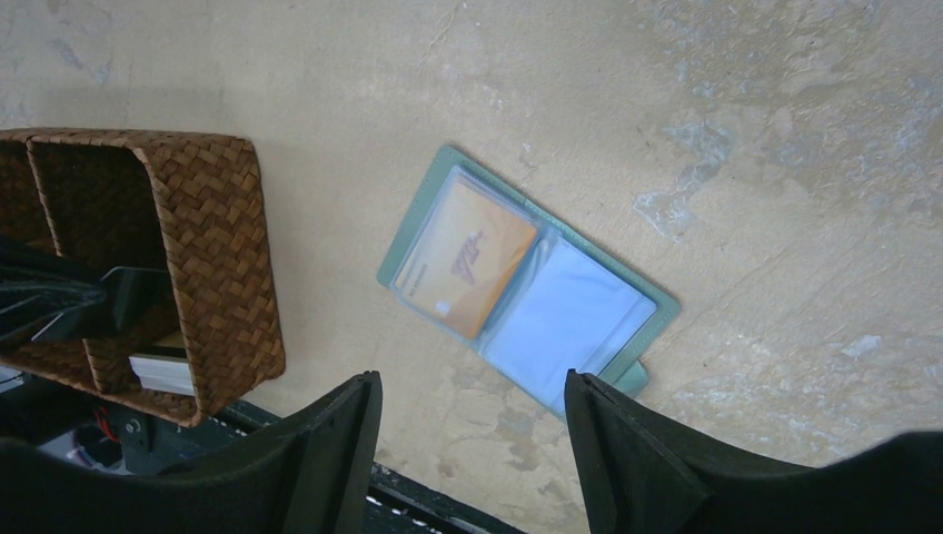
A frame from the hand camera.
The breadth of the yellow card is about 59 millimeters.
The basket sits 362 millimeters from the camera.
